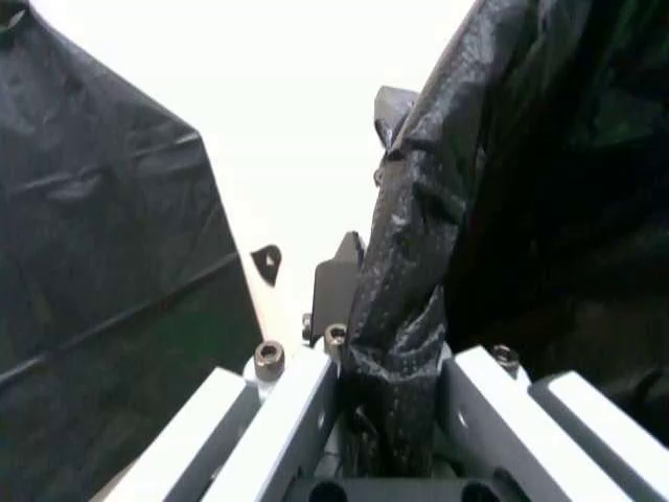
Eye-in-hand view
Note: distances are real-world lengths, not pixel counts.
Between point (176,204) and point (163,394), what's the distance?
16.6 cm.
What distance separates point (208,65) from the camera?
46.5 cm.
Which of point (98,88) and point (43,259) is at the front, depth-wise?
Point (43,259).
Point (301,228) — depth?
55.7 cm.
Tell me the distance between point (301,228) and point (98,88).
29.9 cm.
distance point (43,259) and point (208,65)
27.0 cm.
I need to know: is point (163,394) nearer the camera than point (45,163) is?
Nope.
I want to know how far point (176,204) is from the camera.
40.1 cm.
